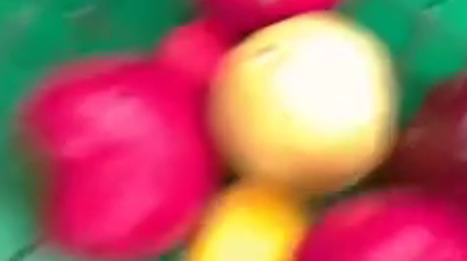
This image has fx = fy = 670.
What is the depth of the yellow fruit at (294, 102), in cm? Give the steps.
Physical size ≈ 5.8 cm
Endpoints: (210, 102), (396, 102)
Size in pixels = 396 - 210 = 186 px
Depth = focal length * physical size / size in pixels = 670 * 5.8 / 186 = 20.9 cm
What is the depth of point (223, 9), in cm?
21.8
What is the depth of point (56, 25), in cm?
25.0
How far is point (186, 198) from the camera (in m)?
0.203
